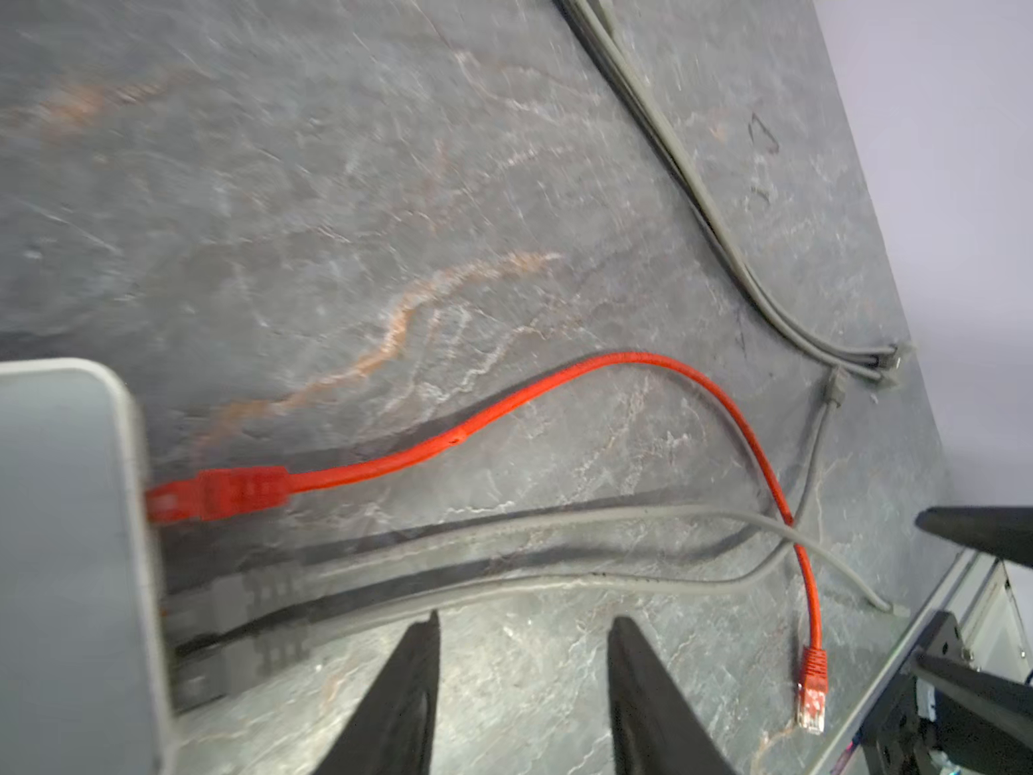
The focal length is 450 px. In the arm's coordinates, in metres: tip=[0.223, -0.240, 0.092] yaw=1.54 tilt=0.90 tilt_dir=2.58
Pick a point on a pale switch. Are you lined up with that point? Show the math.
Pale switch: pixel (8, 551)
Going straight down, the gripper lands at: (393, 603)
Gap right in the picture ≈ -0.095 m
Gap up in the picture ≈ 0.019 m
Picture right, in the arm's axes = (cos(yaw), sin(yaw)) = (cos(1.54), sin(1.54)) = (0.031, 1.000)
Picture up, in the arm's axes = (-sin(yaw), cos(yaw)) = (-1.000, 0.031)
Move = gap right * picture right + gap up * picture up = -0.095 * (0.031, 1.000) + 0.019 * (-1.000, 0.031) = (-0.022, -0.094) m
Target = tip + move = (0.223, -0.240) + (-0.022, -0.094) = (0.201, -0.334) m
Length of the move = sqrt((-0.022)^2 + (-0.094)^2) = 0.097 m
Lined up (within 0.02 m)? 0.097 >= 0.02, so no
